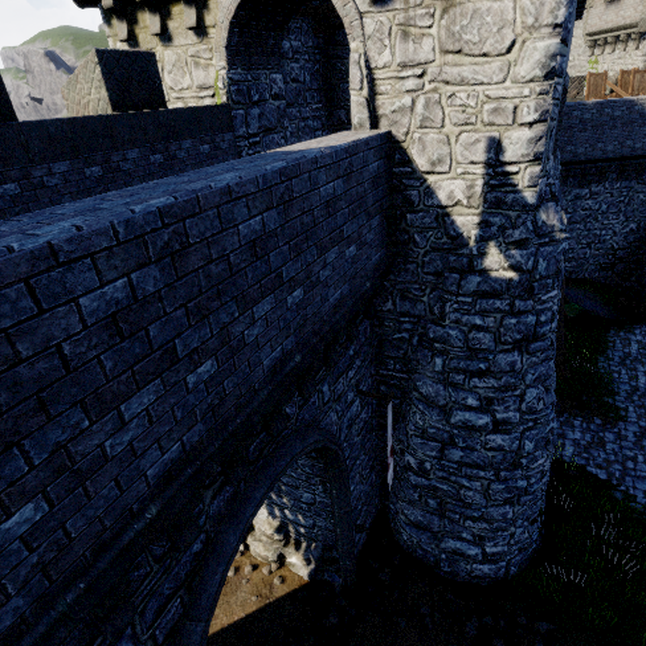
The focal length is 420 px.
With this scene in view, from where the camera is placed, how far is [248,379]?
504 cm

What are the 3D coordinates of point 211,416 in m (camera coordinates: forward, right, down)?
(4.53, -1.19, 1.00)

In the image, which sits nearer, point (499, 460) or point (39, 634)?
point (39, 634)

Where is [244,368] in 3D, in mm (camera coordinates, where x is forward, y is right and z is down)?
(4937, -909, 535)

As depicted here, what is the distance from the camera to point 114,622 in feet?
13.7

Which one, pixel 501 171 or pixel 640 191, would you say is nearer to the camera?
pixel 501 171

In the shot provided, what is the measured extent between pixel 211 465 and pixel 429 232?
6259mm

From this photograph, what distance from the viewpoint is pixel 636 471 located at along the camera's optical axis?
13.7m

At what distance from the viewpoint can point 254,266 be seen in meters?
4.83

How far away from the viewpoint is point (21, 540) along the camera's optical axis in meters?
2.92

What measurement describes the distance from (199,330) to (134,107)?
5993 millimetres

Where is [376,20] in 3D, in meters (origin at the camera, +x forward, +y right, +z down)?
(7.41, 0.94, -5.27)

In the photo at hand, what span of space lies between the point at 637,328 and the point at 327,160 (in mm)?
22433

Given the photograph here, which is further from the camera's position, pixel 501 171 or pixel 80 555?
pixel 501 171

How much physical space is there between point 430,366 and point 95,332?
7.86m

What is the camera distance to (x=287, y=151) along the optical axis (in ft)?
19.8

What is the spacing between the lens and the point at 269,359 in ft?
17.7

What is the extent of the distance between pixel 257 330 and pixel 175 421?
1.46m

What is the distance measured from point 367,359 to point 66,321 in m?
7.89

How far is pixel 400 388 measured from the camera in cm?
1090

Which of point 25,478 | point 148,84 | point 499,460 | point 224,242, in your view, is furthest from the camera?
point 499,460

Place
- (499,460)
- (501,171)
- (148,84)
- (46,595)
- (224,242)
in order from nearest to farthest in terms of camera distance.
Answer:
(46,595) → (224,242) → (501,171) → (148,84) → (499,460)

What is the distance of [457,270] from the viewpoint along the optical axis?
28.7ft
